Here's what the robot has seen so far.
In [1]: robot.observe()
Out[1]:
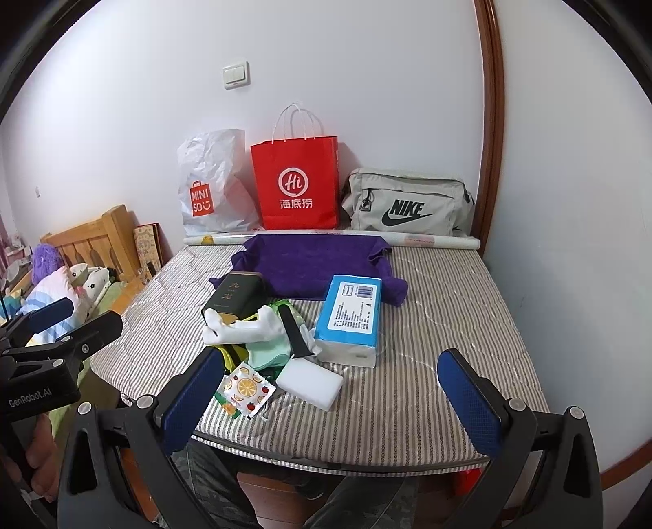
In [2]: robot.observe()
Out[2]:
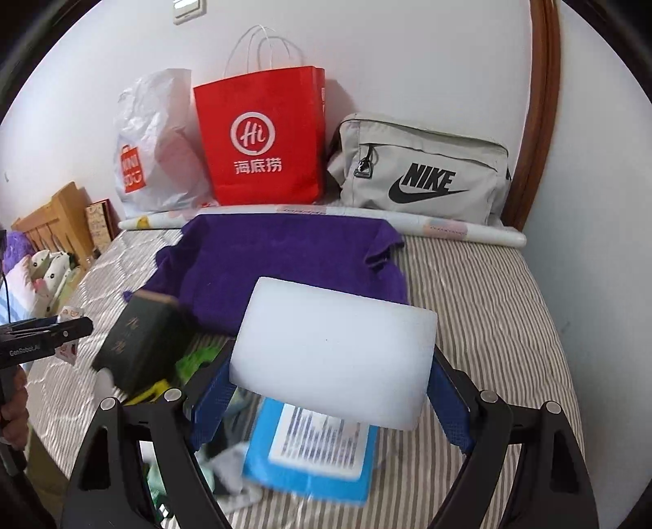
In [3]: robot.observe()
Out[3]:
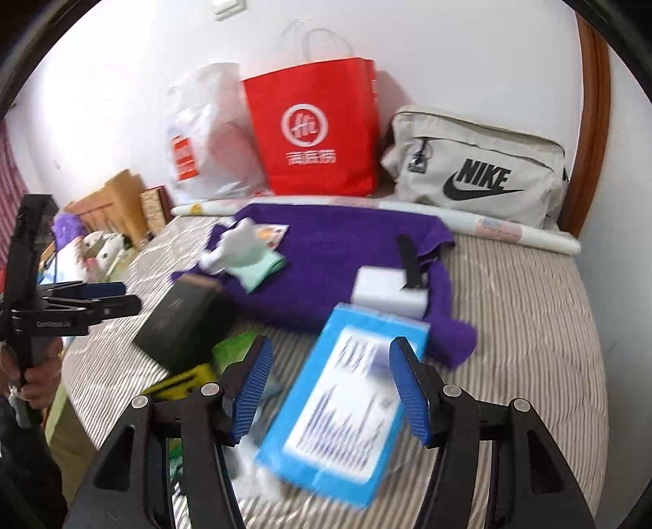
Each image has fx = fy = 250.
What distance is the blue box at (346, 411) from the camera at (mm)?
160

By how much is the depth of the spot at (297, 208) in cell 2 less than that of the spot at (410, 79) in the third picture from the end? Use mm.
133

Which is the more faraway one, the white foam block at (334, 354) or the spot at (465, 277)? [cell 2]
spot at (465, 277)

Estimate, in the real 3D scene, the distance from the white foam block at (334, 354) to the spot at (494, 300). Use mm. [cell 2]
327

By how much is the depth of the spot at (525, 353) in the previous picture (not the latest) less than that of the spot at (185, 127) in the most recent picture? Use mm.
141

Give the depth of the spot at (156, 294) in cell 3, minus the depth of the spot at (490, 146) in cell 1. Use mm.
-229

